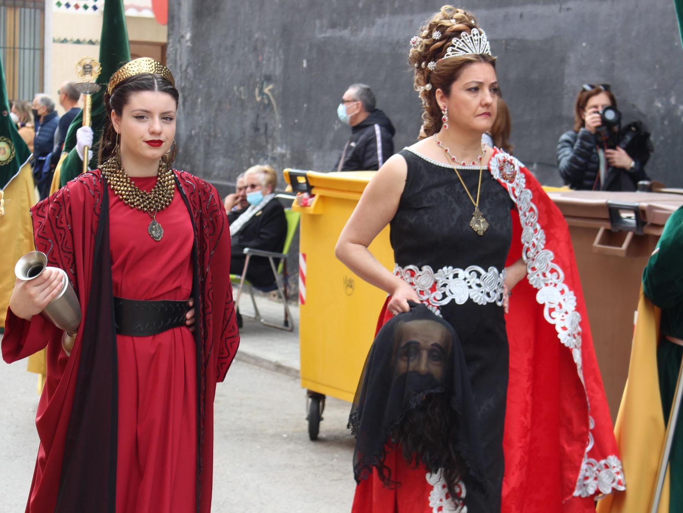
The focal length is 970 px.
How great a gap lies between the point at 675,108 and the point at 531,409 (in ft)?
14.1

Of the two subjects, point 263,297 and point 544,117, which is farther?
point 263,297

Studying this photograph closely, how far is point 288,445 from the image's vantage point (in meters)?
5.83

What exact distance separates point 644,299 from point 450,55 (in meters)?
1.13

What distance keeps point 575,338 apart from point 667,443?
18.7 inches

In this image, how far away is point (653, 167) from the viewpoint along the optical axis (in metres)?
7.27

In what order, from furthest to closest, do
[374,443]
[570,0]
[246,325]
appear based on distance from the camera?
[246,325], [570,0], [374,443]

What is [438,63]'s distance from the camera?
130 inches

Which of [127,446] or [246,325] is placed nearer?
[127,446]

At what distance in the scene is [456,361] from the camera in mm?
2999

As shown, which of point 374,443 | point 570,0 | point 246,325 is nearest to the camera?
point 374,443

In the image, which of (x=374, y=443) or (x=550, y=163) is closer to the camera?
(x=374, y=443)

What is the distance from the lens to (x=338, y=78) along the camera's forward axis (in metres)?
10.7

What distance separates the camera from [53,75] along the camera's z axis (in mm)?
19847

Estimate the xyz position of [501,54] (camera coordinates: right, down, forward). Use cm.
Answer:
(140, -176, 850)

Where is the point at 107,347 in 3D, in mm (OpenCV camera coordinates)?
(-735, 285, 3055)

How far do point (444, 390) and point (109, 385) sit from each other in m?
1.05

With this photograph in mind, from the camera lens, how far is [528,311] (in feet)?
11.7

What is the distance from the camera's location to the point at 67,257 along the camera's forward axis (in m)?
3.03

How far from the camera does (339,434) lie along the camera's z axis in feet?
20.0

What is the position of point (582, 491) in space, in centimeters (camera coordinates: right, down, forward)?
(86, 84, 347)

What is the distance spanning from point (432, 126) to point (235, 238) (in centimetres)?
593

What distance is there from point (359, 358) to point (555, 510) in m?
2.22
